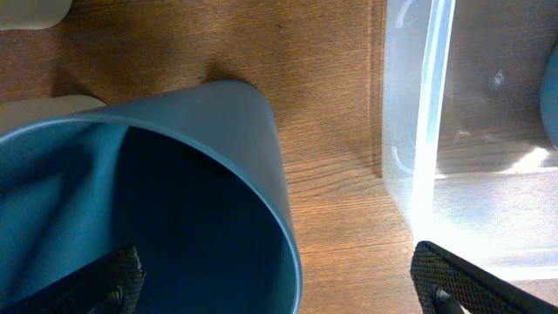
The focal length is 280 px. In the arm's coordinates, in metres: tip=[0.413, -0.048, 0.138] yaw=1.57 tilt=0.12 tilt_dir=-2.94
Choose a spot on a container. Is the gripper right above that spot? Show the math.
Container: pixel (469, 153)
Going straight down, the gripper lands at: (283, 138)
Offset right in the picture: about 0.156 m
Offset up in the picture: about -0.012 m
Picture right, in the arm's axes = (cos(yaw), sin(yaw)) = (cos(1.57), sin(1.57)) = (0.001, 1.000)
Picture up, in the arm's axes = (-sin(yaw), cos(yaw)) = (-1.000, 0.001)
Move = offset right * picture right + offset up * picture up = 0.156 * (0.001, 1.000) + (-0.012) * (-1.000, 0.001) = (0.012, 0.156) m
Target = tip + move = (0.413, -0.048) + (0.012, 0.156) = (0.425, 0.108) m
Distance to move = sqrt(0.012^2 + 0.156^2) = 0.156 m
Lined up (within 0.02 m)? 0.156 >= 0.02, so no
